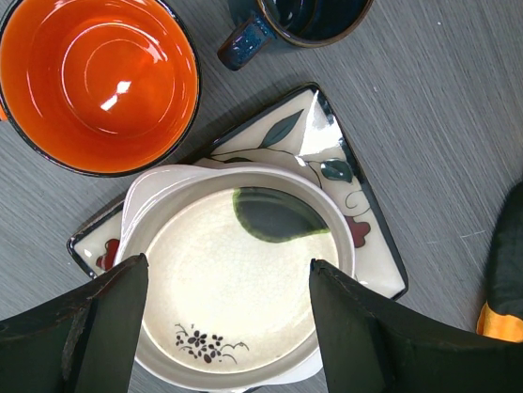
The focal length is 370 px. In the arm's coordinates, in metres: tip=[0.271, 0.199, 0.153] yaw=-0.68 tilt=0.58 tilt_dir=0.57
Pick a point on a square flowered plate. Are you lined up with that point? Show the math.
Square flowered plate: at (353, 226)
Where the gripper would land: (200, 201)
Error right in the picture: about 0.127 m
Error up in the picture: about -0.035 m
Picture right, in the arm's axes = (cos(yaw), sin(yaw)) = (cos(-0.68), sin(-0.68)) = (0.778, -0.629)
Picture up, in the arm's axes = (-sin(yaw), cos(yaw)) = (0.629, 0.778)
Move = error right * picture right + error up * picture up = 0.127 * (0.778, -0.629) + (-0.035) * (0.629, 0.778) = (0.077, -0.107) m
New position = tip + move = (0.271, 0.199) + (0.077, -0.107) = (0.348, 0.092) m
Distance to move = sqrt(0.077^2 + (-0.107)^2) = 0.132 m
Lined up (within 0.02 m)? 0.132 >= 0.02, so no
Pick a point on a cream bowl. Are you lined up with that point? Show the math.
Cream bowl: at (215, 297)
Where the gripper would land: (200, 201)
Error right in the picture: about 0.012 m
Error up in the picture: about -0.079 m
Picture right, in the arm's axes = (cos(yaw), sin(yaw)) = (cos(-0.68), sin(-0.68)) = (0.778, -0.629)
Picture up, in the arm's axes = (-sin(yaw), cos(yaw)) = (0.629, 0.778)
Move = error right * picture right + error up * picture up = 0.012 * (0.778, -0.629) + (-0.079) * (0.629, 0.778) = (-0.040, -0.069) m
New position = tip + move = (0.271, 0.199) + (-0.040, -0.069) = (0.231, 0.130) m
Distance to move = sqrt((-0.040)^2 + (-0.069)^2) = 0.080 m
Lined up (within 0.02 m)? 0.080 >= 0.02, so no
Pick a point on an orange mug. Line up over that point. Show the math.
Orange mug: at (93, 75)
Where the gripper would land: (200, 201)
Error right in the picture: about -0.062 m
Error up in the picture: about 0.077 m
Picture right, in the arm's axes = (cos(yaw), sin(yaw)) = (cos(-0.68), sin(-0.68)) = (0.778, -0.629)
Picture up, in the arm's axes = (-sin(yaw), cos(yaw)) = (0.629, 0.778)
Move = error right * picture right + error up * picture up = -0.062 * (0.778, -0.629) + 0.077 * (0.629, 0.778) = (0.000, 0.099) m
New position = tip + move = (0.271, 0.199) + (0.000, 0.099) = (0.271, 0.298) m
Distance to move = sqrt(0.000^2 + 0.099^2) = 0.099 m
Lined up to begin with (within 0.02 m)? 0.099 >= 0.02, so no
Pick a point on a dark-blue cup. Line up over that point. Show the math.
Dark-blue cup: at (294, 19)
Where the gripper would land: (200, 201)
Error right in the picture: about 0.067 m
Error up in the picture: about 0.113 m
Picture right, in the arm's axes = (cos(yaw), sin(yaw)) = (cos(-0.68), sin(-0.68)) = (0.778, -0.629)
Picture up, in the arm's axes = (-sin(yaw), cos(yaw)) = (0.629, 0.778)
Move = error right * picture right + error up * picture up = 0.067 * (0.778, -0.629) + 0.113 * (0.629, 0.778) = (0.123, 0.046) m
New position = tip + move = (0.271, 0.199) + (0.123, 0.046) = (0.394, 0.245) m
Distance to move = sqrt(0.123^2 + 0.046^2) = 0.131 m
Lined up to begin with (within 0.02 m)? 0.131 >= 0.02, so no
